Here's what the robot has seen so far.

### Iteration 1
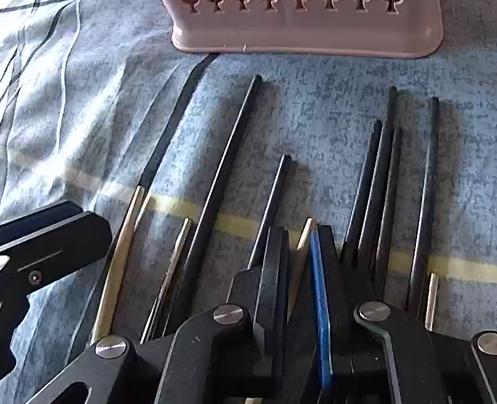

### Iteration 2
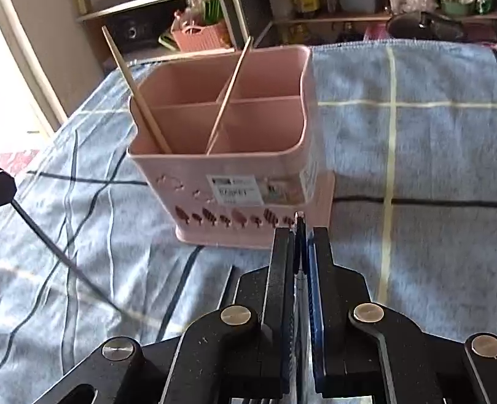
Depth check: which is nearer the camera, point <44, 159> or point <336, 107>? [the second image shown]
point <336, 107>
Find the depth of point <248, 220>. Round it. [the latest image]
13 in
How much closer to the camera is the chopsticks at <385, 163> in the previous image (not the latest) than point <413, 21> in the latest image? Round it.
40 in
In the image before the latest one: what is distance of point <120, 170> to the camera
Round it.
7 in
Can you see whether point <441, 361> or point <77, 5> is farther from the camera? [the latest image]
point <77, 5>
